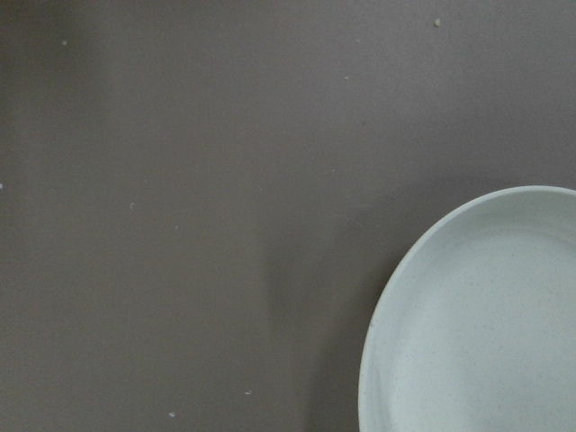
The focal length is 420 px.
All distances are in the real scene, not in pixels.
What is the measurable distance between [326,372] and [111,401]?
0.339 ft

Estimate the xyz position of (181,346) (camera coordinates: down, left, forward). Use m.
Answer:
(0.062, 0.052, 0.202)

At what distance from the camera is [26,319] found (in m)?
0.193

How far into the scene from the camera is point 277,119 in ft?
0.733

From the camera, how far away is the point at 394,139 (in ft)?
0.762

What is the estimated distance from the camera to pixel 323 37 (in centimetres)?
23.3

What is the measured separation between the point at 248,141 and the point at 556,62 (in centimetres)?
19.6

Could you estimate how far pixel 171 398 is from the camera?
199 mm

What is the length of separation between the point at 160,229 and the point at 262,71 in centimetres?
9.9

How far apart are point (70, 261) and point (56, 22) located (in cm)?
12.2

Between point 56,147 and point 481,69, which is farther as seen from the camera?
point 481,69

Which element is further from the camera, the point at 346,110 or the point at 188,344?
the point at 346,110

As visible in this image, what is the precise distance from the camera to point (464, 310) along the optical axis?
0.735 feet

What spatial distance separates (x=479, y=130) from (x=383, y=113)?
5.8 cm

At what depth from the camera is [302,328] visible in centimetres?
21.2

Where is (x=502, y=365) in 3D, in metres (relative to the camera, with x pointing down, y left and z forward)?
(0.079, -0.115, 0.223)

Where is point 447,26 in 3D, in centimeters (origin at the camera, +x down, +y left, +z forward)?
(-11.3, -9.4, 24.6)

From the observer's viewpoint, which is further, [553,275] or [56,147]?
[553,275]

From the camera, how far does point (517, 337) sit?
0.744ft

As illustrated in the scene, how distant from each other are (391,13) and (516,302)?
17.7 centimetres

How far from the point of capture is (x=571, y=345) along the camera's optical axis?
0.229m
